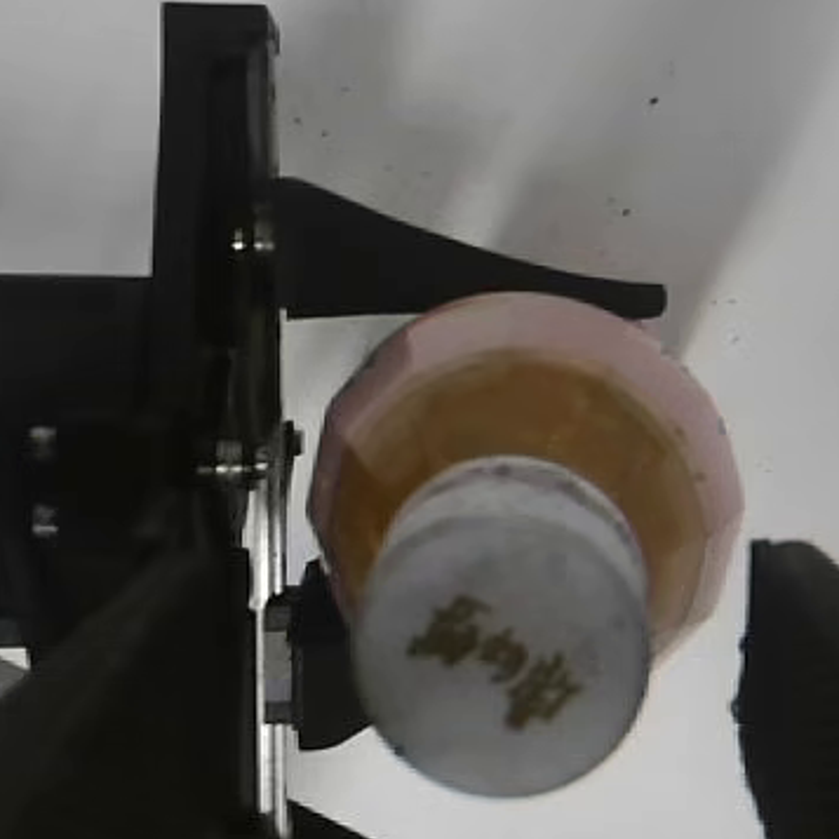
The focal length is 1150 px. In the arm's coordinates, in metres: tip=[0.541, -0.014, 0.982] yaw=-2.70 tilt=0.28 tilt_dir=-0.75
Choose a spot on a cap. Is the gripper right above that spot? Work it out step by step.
Cap: pixel (506, 661)
Going straight down, the gripper lands at: (486, 634)
Gap right in the picture ≈ 0.003 m
Gap up in the picture ≈ 0.004 m
Picture right, in the arm's axes = (cos(yaw), sin(yaw)) = (cos(-2.70), sin(-2.70)) = (-0.904, -0.427)
Picture up, in the arm's axes = (-sin(yaw), cos(yaw)) = (0.427, -0.904)
Move = gap right × picture right + gap up × picture up = 0.003 × (-0.904, -0.427) + 0.004 × (0.427, -0.904) = (-0.001, -0.005) m
New position = tip + move = (0.541, -0.014) + (-0.001, -0.005) = (0.540, -0.019) m
Length of the move = √((-0.001)² + (-0.005)²) = 0.005 m
Lined up (within 0.02 m)? 0.005 < 0.02, so yes
